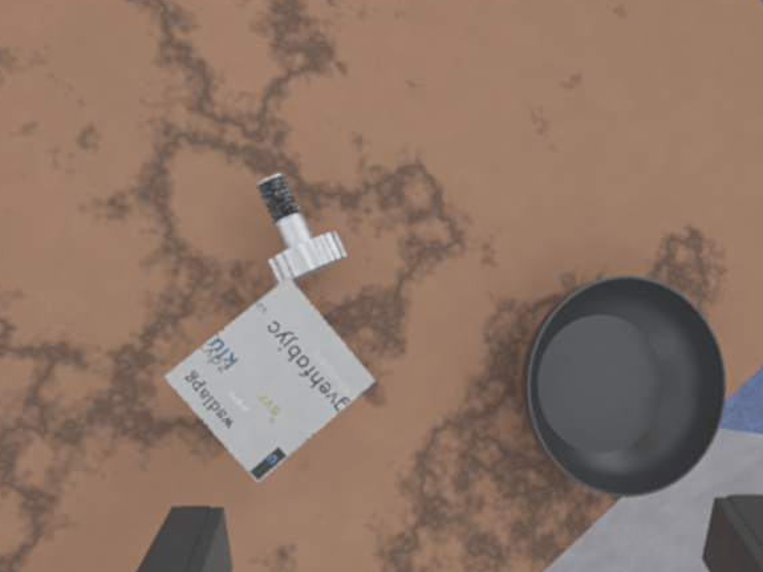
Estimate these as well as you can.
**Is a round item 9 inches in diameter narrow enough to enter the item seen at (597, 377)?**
No.

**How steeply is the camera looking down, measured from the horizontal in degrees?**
Around 77 degrees.

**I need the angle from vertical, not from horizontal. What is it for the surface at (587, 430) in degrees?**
Around 90 degrees.

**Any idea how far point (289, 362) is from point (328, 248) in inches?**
Around 5 inches.

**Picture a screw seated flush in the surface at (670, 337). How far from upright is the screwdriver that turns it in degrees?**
Around 44 degrees.

